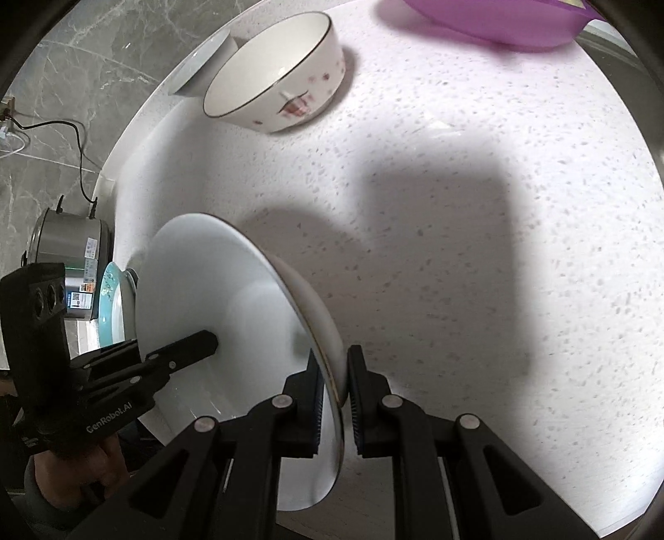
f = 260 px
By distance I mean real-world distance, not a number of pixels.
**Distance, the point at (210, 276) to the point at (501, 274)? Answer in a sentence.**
Measured point to point, the point at (210, 276) and the point at (501, 274) are 0.166 m apart.

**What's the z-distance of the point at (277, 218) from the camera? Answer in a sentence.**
The picture puts the point at (277, 218) at a depth of 0.167 m.

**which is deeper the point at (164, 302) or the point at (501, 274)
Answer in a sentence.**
Comparing the point at (501, 274) and the point at (164, 302), the more distant object is the point at (164, 302).

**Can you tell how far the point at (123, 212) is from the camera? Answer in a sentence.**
The point at (123, 212) appears at a camera distance of 0.363 m.

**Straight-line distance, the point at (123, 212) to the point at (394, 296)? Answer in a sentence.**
The point at (394, 296) lies at a distance from the point at (123, 212) of about 0.530 m.

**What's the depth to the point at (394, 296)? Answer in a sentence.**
From where the picture was taken, the point at (394, 296) is about 0.128 m away.

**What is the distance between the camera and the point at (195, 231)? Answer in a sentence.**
From where the picture was taken, the point at (195, 231) is about 0.121 m away.

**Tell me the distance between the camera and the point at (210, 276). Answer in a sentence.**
The distance between the camera and the point at (210, 276) comes out to 0.150 m.

